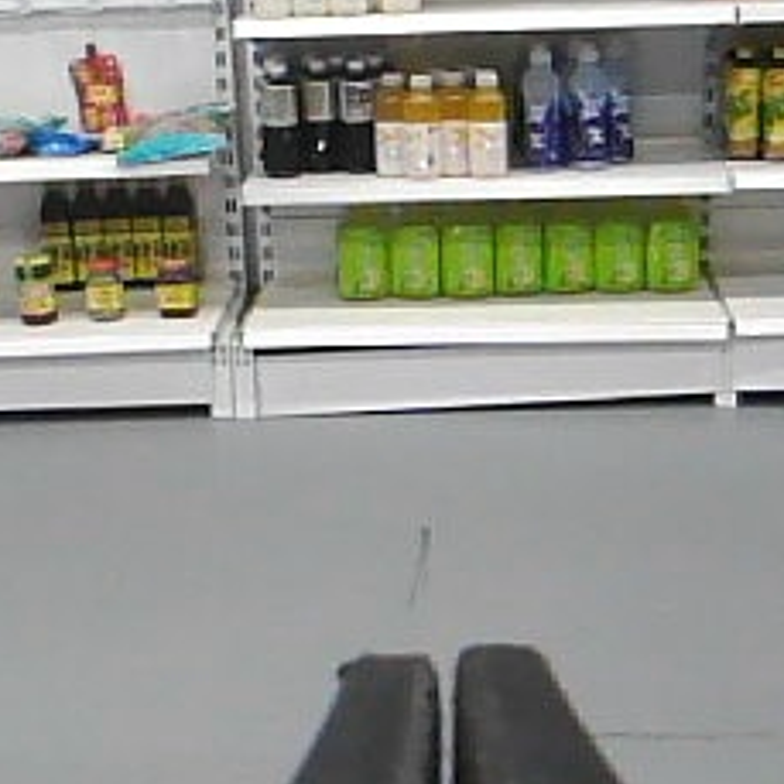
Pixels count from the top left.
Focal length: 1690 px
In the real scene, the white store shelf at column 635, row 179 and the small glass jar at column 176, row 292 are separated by 0.888 meters, point to point.
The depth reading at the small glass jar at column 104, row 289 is 3.226 meters.
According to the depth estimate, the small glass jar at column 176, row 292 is 3.216 meters from the camera.
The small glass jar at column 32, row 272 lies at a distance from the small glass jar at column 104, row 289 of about 0.136 meters.
